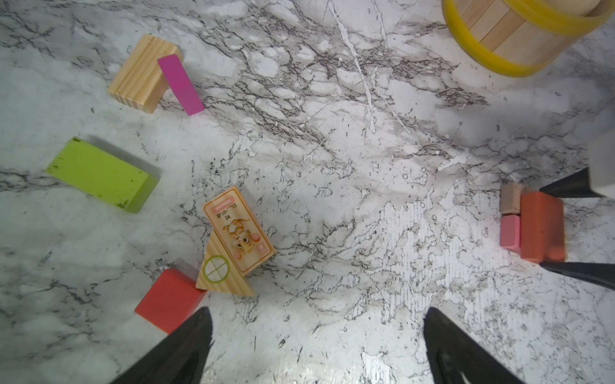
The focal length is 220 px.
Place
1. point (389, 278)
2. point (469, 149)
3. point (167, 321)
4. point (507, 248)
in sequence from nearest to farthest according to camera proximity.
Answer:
point (167, 321)
point (389, 278)
point (507, 248)
point (469, 149)

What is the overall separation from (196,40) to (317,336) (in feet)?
0.90

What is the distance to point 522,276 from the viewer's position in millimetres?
211

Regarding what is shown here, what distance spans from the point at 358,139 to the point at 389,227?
85 millimetres

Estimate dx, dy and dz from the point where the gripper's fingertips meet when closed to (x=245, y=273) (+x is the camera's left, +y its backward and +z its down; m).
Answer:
(0.051, -0.064, 0.002)

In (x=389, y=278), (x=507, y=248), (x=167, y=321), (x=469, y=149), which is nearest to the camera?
(x=167, y=321)

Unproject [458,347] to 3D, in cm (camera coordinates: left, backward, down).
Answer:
(-4.7, -7.1, 4.7)

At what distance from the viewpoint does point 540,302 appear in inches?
8.21

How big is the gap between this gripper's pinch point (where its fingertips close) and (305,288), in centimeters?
8.5

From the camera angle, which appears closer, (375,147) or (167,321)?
(167,321)

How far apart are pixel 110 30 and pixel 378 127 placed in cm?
26.4

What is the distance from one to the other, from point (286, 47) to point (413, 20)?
164mm

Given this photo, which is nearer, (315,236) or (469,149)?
(315,236)

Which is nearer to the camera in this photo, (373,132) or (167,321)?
(167,321)

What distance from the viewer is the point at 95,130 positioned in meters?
0.18

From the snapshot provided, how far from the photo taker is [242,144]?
19.3cm

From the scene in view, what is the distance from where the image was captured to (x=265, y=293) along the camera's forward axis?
171mm

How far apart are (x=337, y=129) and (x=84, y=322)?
0.789ft

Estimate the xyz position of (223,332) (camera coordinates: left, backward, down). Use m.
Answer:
(0.070, -0.161, 0.095)

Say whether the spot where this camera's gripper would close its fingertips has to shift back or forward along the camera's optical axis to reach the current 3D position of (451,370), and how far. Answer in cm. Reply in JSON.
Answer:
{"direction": "back", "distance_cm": 1.8}

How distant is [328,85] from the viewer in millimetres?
221

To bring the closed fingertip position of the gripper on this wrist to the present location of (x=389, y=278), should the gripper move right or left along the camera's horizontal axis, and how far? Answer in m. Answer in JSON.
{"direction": "right", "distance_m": 0.065}

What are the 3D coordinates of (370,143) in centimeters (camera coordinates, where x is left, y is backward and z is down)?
(-5.4, -21.5, -5.0)

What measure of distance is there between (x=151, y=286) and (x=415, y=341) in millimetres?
214

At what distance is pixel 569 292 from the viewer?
217mm

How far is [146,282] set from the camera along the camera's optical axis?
0.16 metres

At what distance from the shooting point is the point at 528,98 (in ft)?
0.87
